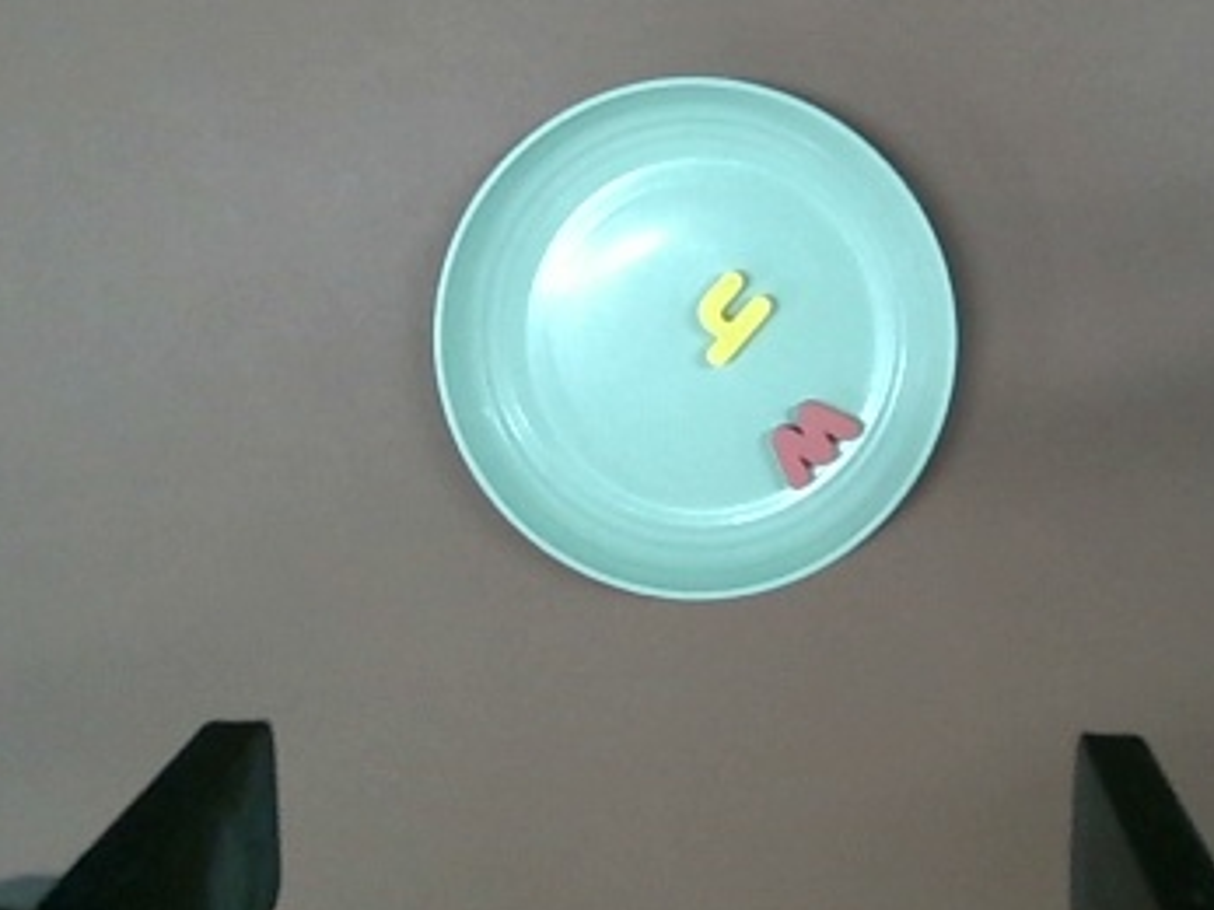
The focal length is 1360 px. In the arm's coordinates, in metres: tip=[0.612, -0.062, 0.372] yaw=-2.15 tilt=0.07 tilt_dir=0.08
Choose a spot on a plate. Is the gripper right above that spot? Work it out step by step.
Plate: pixel (694, 316)
Where the gripper would land: (781, 417)
Gap right in the picture: about -0.033 m
Gap up in the picture: about 0.040 m
Picture right, in the arm's axes = (cos(yaw), sin(yaw)) = (cos(-2.15), sin(-2.15)) = (-0.547, -0.837)
Picture up, in the arm's axes = (-sin(yaw), cos(yaw)) = (0.837, -0.547)
Move = gap right * picture right + gap up * picture up = -0.033 * (-0.547, -0.837) + 0.040 * (0.837, -0.547) = (0.052, 0.006) m
Target = tip + move = (0.612, -0.062) + (0.052, 0.006) = (0.664, -0.056) m
Distance to move = sqrt(0.052^2 + 0.006^2) = 0.052 m
Lined up (within 0.02 m)? 0.052 >= 0.02, so no
